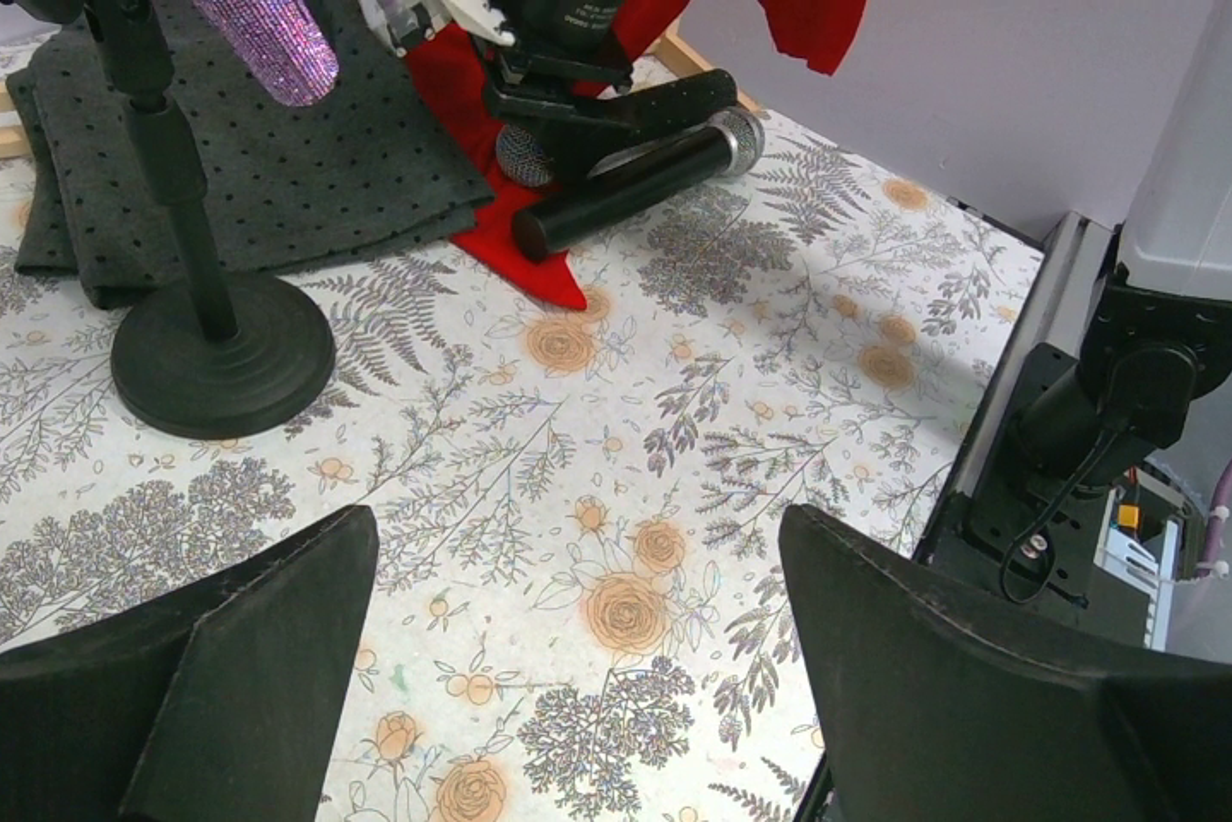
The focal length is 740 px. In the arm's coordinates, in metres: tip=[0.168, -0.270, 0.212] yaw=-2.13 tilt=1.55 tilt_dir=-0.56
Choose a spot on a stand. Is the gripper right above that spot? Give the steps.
Stand: pixel (225, 341)
Where the gripper would land: (500, 761)
Error right in the picture: about -0.161 m
Error up in the picture: about 0.191 m
Picture right, in the arm's axes = (cos(yaw), sin(yaw)) = (cos(-2.13), sin(-2.13)) = (-0.531, -0.848)
Picture up, in the arm's axes = (-sin(yaw), cos(yaw)) = (0.848, -0.531)
Move = error right * picture right + error up * picture up = -0.161 * (-0.531, -0.848) + 0.191 * (0.848, -0.531) = (0.247, 0.035) m
New position = tip + move = (0.168, -0.270) + (0.247, 0.035) = (0.415, -0.235) m
Length of the move = sqrt(0.247^2 + 0.035^2) = 0.249 m
Lined up (within 0.02 m)? 0.249 >= 0.02, so no
